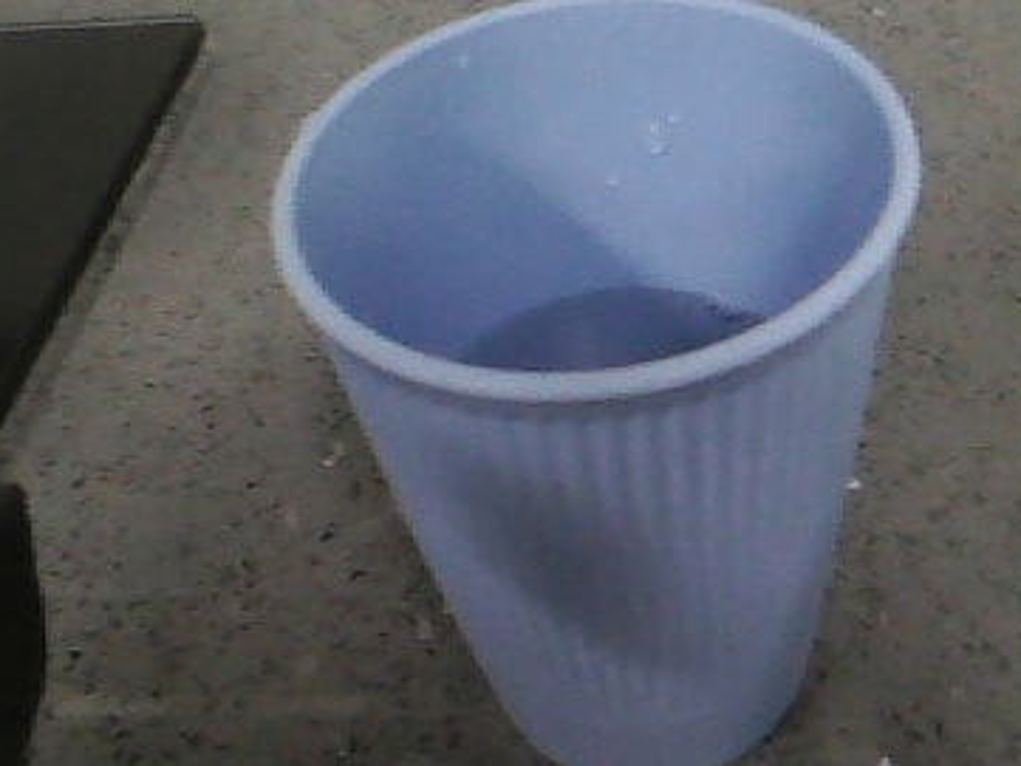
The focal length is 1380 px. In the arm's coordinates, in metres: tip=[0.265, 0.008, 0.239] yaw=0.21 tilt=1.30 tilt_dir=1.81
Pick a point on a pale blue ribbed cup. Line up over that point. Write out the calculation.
Pale blue ribbed cup: pixel (572, 190)
Spot straight below the gripper: below the image
Offset right in the image ~ 0.000 m
Offset up in the image ~ 0.106 m
Image right, in the arm's axes = (cos(yaw), sin(yaw)) = (cos(0.21), sin(0.21)) = (0.978, 0.208)
Image up, in the arm's axes = (-sin(yaw), cos(yaw)) = (-0.208, 0.978)
Move = offset right * image right + offset up * image up = 0.000 * (0.978, 0.208) + 0.106 * (-0.208, 0.978) = (-0.022, 0.104) m
Target = tip + move = (0.265, 0.008) + (-0.022, 0.104) = (0.243, 0.112) m
Length of the move = sqrt((-0.022)**2 + 0.104**2) = 0.106 m
Already lined up (within 0.02 m)? 0.106 >= 0.02, so no
